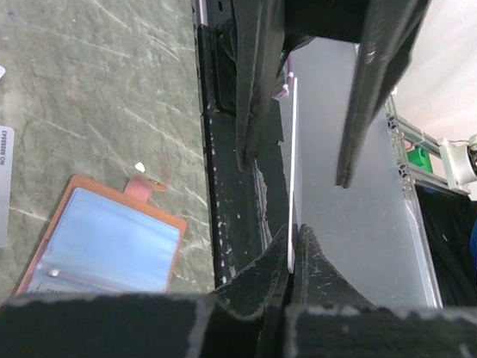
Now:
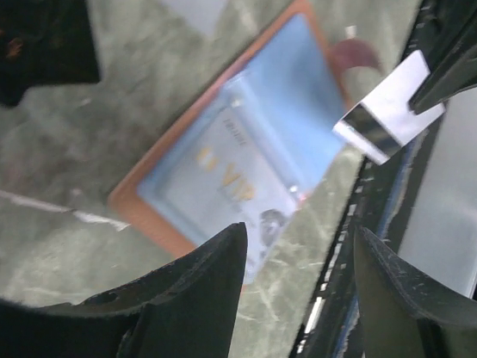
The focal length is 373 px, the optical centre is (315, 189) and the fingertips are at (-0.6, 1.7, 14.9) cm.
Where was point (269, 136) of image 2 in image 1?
[99, 277]
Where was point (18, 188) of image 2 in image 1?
out of view
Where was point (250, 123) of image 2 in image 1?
[72, 279]
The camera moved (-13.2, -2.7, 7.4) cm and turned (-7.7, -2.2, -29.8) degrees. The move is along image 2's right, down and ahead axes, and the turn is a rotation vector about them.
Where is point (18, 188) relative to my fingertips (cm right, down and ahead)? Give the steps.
In image 1: out of view, so can't triangulate
Depth ~ 13.5 cm
Right of the camera ~ -10.9 cm
Down from the camera ~ 0.0 cm
Offset = (right, down, depth) - fingertips = (-10.9, 0.0, 13.5) - (-0.6, 1.7, 14.9) = (-10.3, -1.7, -1.4) cm
Would the fingertips close on that exact spot? no
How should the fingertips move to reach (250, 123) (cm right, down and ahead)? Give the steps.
In image 1: (72, 279)
Lens distortion: small
With the camera's turn undone = (72, 279) rotated by (7.7, 2.2, 29.8) degrees = (92, 103)
Shift in x = 92 - 250 = -158 px
Pixels from centre = 92 - 315 = -223 px
Depth = (focal length * move right - pixels from centre * move ahead) / shift = (373 * (-13.2) - (-223) * 7.4) / (-158) = (-4923.6 - (-1650.2)) / (-158) = -3273.4 / (-158) = 20.7 cm
Right of the camera = (x - centre x) * depth / focal length = (250 - 315) * 20.7 / 373 = -3.6 cm
Down from the camera = (y - centre y) * depth / focal length = (123 - 189) * 20.7 / 373 = -3.7 cm
Offset = (right, down, depth) - fingertips = (-3.6, -3.7, 20.7) - (-0.6, 1.7, 14.9) = (-3.0, -5.4, 5.8) cm
Would the fingertips close on that exact spot? no
